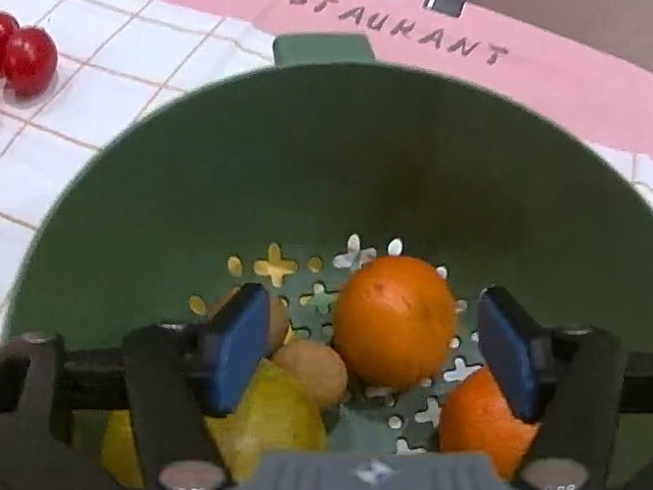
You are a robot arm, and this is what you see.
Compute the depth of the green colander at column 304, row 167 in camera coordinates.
21.7 cm

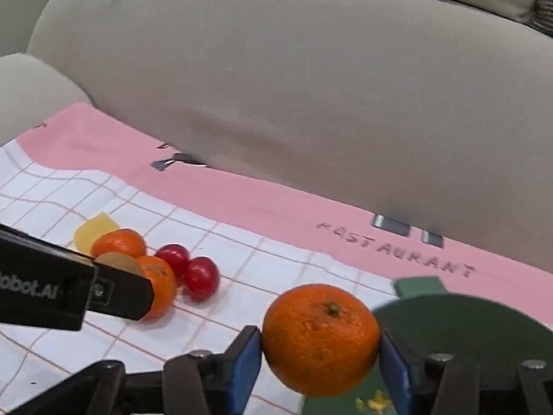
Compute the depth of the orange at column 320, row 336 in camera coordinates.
12.9 cm

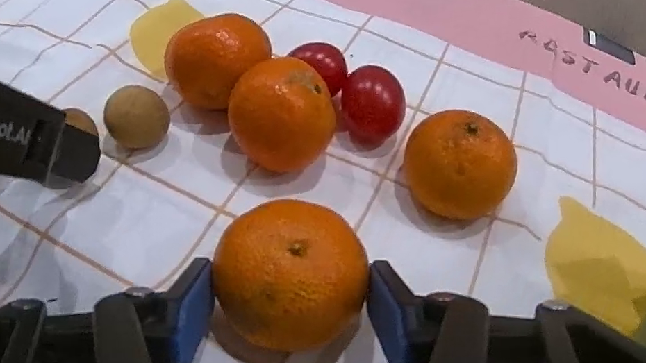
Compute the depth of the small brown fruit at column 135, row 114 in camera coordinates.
20.6 cm

